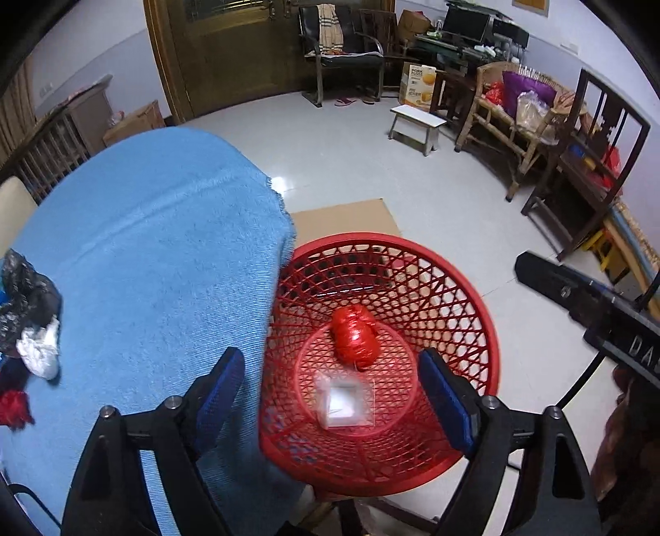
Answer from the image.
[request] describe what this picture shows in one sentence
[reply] A gripper with two dark jaws is held over a red basket containing a shiny red bundle and a small clear packet, next to a blue-covered table in a room with chairs and a desk.
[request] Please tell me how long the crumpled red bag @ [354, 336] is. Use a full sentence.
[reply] End to end, the crumpled red bag @ [354, 336] spans about 8.0 centimetres.
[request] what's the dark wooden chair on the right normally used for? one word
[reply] Sitting
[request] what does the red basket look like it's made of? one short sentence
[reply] It looks like it's made of plastic.
